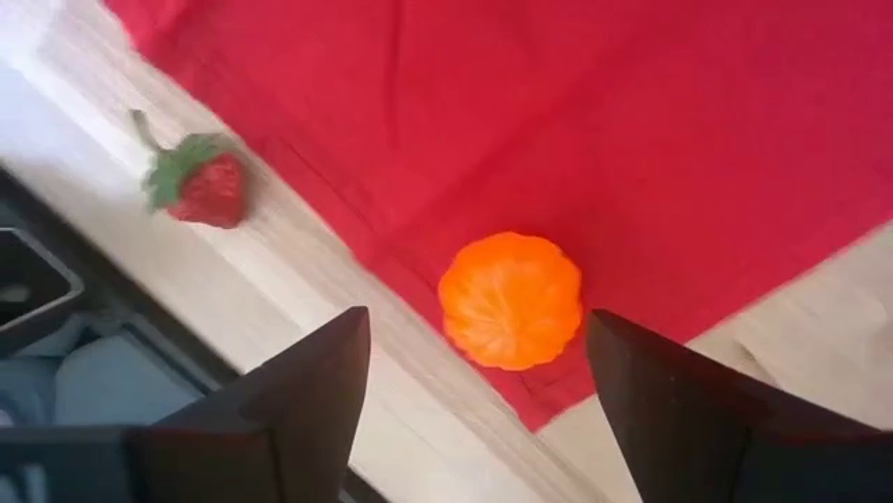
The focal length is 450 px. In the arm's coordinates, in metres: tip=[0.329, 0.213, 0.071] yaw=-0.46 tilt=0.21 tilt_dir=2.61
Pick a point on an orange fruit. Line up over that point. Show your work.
Orange fruit: at (509, 281)
Where the gripper would land: (507, 253)
Gap right in the picture ≈ 0.002 m
Gap up in the picture ≈ -0.008 m
Picture right, in the arm's axes = (cos(yaw), sin(yaw)) = (cos(-0.46), sin(-0.46)) = (0.896, -0.444)
Picture up, in the arm's axes = (-sin(yaw), cos(yaw)) = (0.444, 0.896)
Move = gap right * picture right + gap up * picture up = 0.002 * (0.896, -0.444) + (-0.008) * (0.444, 0.896) = (-0.002, -0.008) m
Goal = tip + move = (0.329, 0.213) + (-0.002, -0.008) = (0.327, 0.205) m
Distance to move = sqrt((-0.002)^2 + (-0.008)^2) = 0.008 m
Already lined up (within 0.02 m)? 0.008 < 0.02, so yes
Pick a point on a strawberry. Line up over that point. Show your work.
Strawberry: at (193, 180)
Where the gripper would land: (507, 253)
Gap right in the picture ≈ -0.119 m
Gap up in the picture ≈ 0.021 m
Picture right, in the arm's axes = (cos(yaw), sin(yaw)) = (cos(-0.46), sin(-0.46)) = (0.896, -0.444)
Picture up, in the arm's axes = (-sin(yaw), cos(yaw)) = (0.444, 0.896)
Move = gap right * picture right + gap up * picture up = -0.119 * (0.896, -0.444) + 0.021 * (0.444, 0.896) = (-0.097, 0.072) m
Goal = tip + move = (0.329, 0.213) + (-0.097, 0.072) = (0.232, 0.285) m
Distance to move = sqrt((-0.097)^2 + 0.072^2) = 0.121 m
Already lined up (within 0.02 m)? 0.121 >= 0.02, so no
